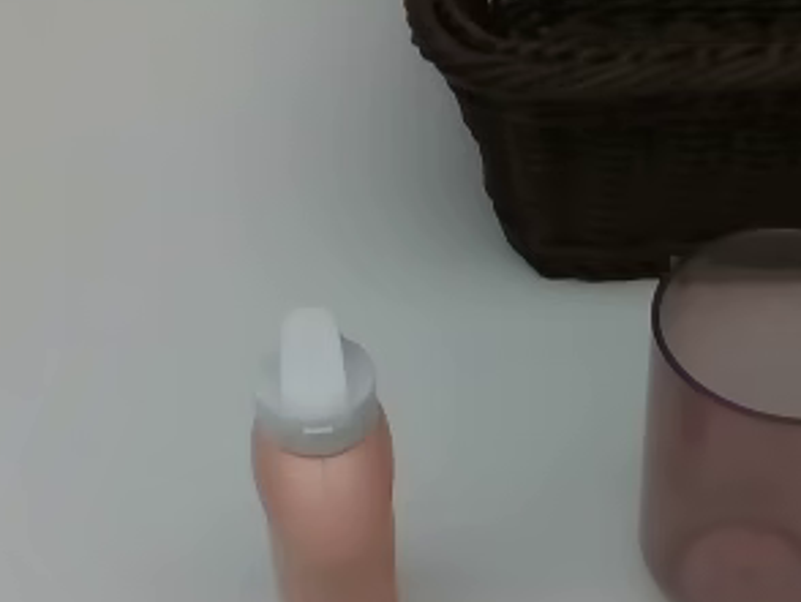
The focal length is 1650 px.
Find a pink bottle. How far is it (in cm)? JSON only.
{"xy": [322, 445], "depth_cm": 37.3}
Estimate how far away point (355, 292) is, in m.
0.554
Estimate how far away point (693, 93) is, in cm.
47.1
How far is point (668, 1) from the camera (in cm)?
64.5
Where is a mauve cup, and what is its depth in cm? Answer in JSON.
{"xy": [796, 341], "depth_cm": 43.9}
